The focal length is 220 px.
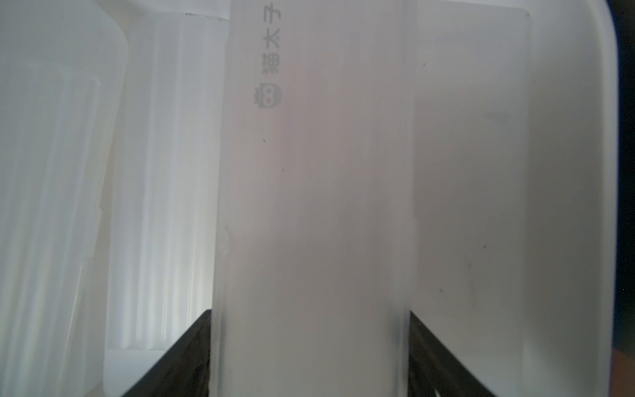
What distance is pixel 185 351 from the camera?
7.1cm

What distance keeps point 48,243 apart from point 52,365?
0.191 feet

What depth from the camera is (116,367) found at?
12.3 cm

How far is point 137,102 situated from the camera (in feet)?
0.400

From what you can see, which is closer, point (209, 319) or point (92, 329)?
point (209, 319)

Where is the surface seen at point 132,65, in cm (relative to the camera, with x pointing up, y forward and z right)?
(6.6, 12.1, -9.5)

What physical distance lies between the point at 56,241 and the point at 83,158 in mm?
42

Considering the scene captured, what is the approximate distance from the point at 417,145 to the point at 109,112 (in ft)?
0.542

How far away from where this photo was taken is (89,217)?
4.66 inches

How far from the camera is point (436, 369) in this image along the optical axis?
0.235 ft

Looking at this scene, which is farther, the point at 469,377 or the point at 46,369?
the point at 46,369

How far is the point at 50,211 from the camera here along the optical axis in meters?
0.111

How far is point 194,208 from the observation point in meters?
0.125

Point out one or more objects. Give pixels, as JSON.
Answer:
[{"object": "smooth frosted white pencil case", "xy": [309, 172]}]

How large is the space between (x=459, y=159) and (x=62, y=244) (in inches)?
8.29

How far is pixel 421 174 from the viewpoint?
118mm

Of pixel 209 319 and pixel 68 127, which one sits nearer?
pixel 209 319

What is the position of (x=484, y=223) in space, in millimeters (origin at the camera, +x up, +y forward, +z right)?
(-14, 121, 97)
